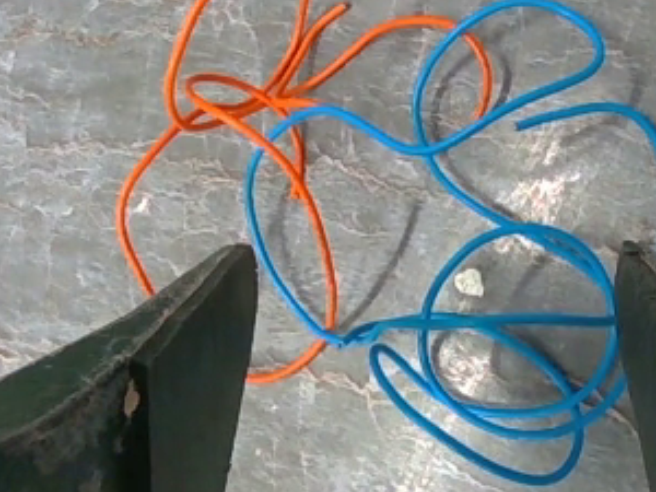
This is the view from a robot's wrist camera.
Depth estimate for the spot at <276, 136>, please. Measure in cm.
around 19.9 centimetres
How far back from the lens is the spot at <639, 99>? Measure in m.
around 0.166 metres
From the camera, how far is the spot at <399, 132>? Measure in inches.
around 7.7 inches
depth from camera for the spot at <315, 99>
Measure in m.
around 0.207 metres
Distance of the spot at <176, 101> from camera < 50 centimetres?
yep
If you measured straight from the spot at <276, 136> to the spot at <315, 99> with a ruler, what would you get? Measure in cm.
around 1.6 centimetres
